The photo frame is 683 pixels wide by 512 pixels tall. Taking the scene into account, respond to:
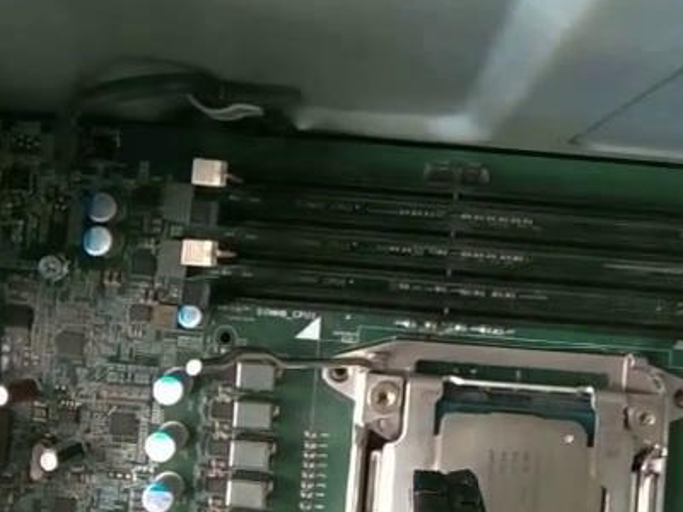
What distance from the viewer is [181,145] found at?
191 millimetres

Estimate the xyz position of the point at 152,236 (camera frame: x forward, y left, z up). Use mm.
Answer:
(192, 52, 6)

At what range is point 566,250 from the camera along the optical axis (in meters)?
0.18

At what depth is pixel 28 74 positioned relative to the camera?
0.513 ft

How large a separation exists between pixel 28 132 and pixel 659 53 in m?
0.17

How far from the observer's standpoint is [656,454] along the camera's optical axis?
0.573 ft

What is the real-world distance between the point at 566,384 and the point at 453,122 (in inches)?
3.03

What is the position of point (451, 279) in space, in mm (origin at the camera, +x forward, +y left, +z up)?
(183, -30, -6)

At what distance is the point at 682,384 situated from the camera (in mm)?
178

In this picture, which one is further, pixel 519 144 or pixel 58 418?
pixel 58 418

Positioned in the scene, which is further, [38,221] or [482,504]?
[38,221]

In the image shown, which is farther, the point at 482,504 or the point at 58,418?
the point at 58,418

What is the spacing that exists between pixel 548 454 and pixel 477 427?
2.0 centimetres

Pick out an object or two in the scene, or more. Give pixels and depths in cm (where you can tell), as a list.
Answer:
- thin wire locking lever (268,359)
- cpu cover (644,403): 17.5 cm

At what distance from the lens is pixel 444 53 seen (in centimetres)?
11.9

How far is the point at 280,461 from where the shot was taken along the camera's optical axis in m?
0.19

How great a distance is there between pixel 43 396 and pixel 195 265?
6.3cm

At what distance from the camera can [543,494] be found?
0.17 m
